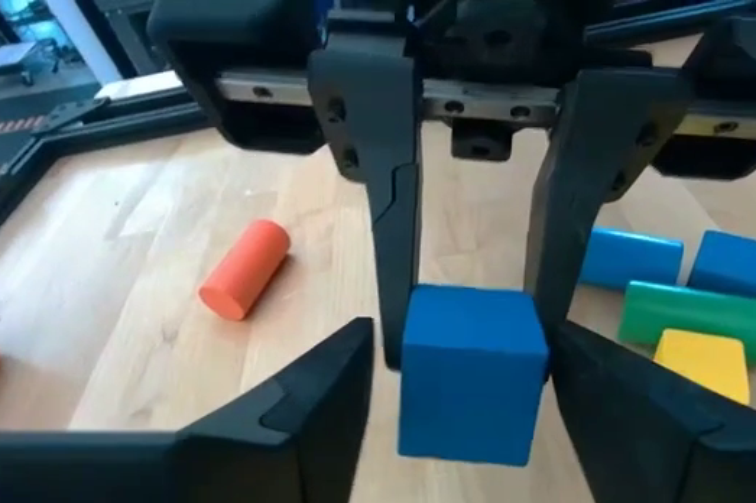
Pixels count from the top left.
Prompt: is the cube thinner than 7 cm across
Response: yes

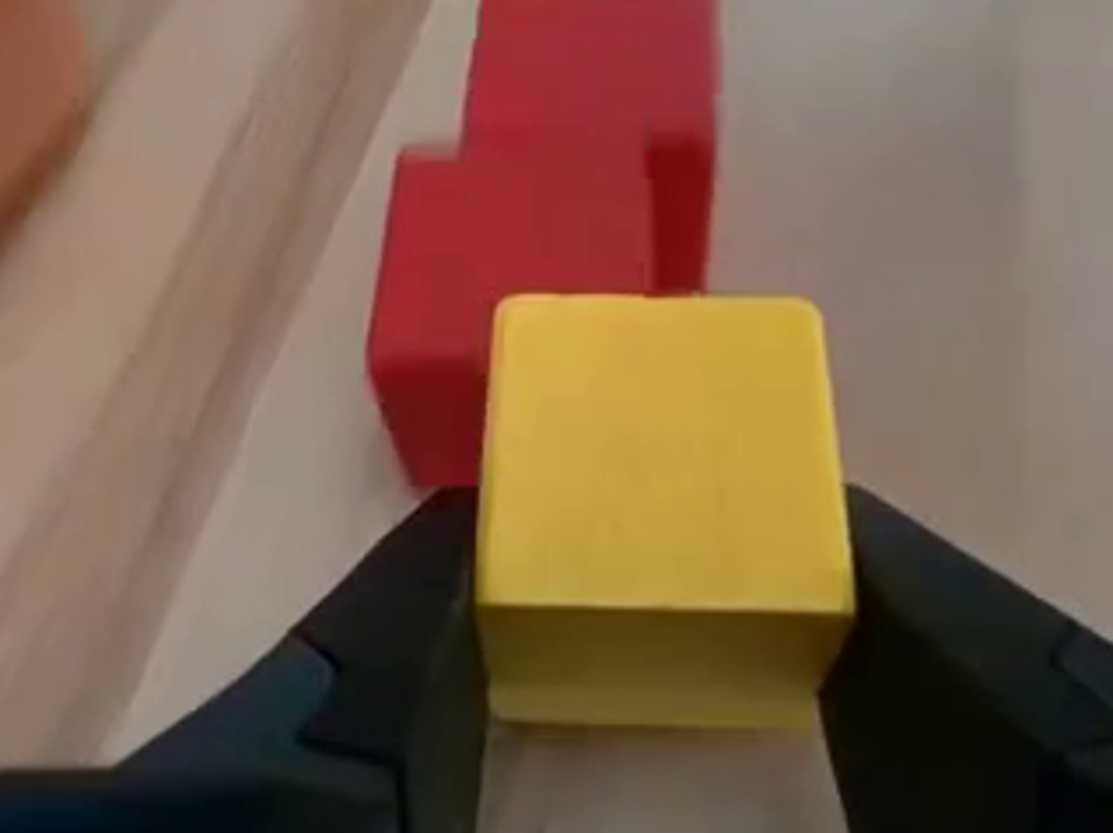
Prompt: is the yellow block thinner than 1.4 cm across
Response: no

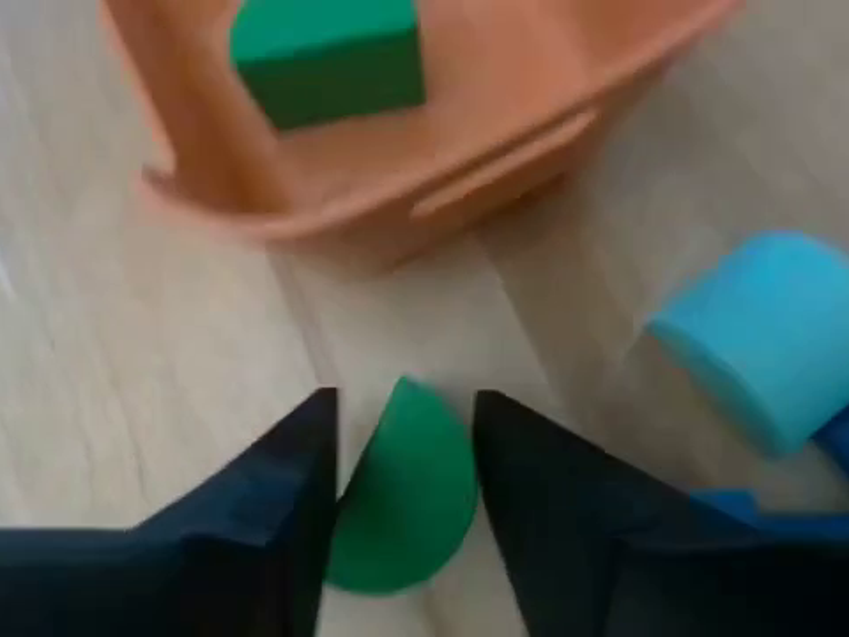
Prompt: is the green half-round block at <395, 496> thinner than 5.4 cm across
Response: yes

